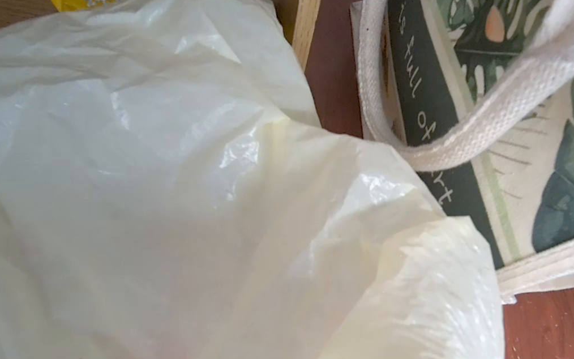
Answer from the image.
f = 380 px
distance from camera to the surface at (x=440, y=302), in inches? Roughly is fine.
4 in
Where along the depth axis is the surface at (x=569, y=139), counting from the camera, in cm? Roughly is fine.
15 cm
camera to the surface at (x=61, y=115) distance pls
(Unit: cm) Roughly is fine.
24 cm
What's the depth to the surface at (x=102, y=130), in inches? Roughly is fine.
9 in
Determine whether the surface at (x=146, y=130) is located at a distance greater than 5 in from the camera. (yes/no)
yes
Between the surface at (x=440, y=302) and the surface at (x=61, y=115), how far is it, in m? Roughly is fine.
0.22 m
